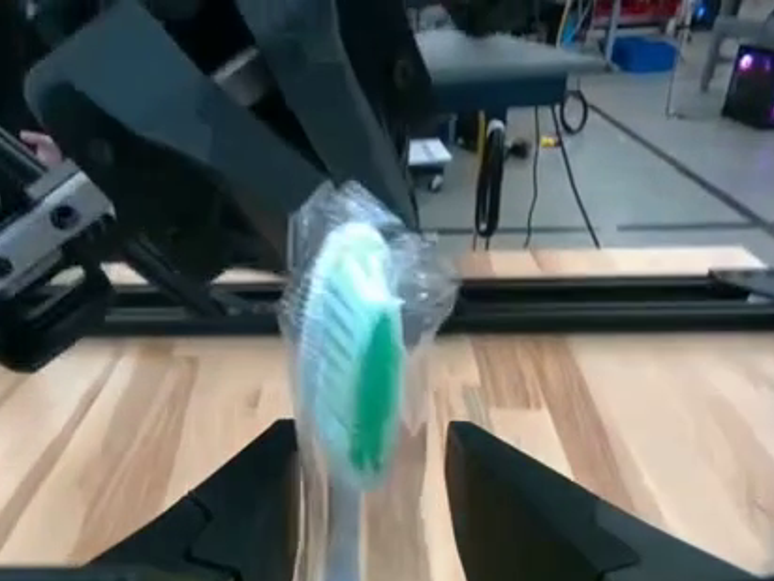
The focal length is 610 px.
Give the depth of the blue-bristled toothbrush located at <350, 320> relative to the camera.
[A] 2.9 inches
[B] 1.3 inches
A
How much should the claw move across and up or down to aim at the blue-bristled toothbrush located at <350, 320>?
[A] 0.2 inches to the left, 1.3 inches up
[B] 0.2 inches to the left, 1.3 inches down
A
